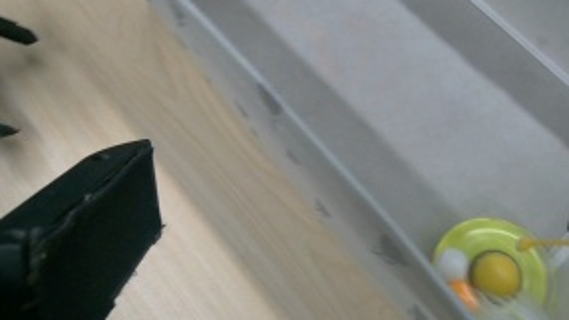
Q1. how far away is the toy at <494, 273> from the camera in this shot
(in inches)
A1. 12.2 inches from the camera.

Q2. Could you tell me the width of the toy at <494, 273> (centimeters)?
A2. Something like 3.5 centimeters.

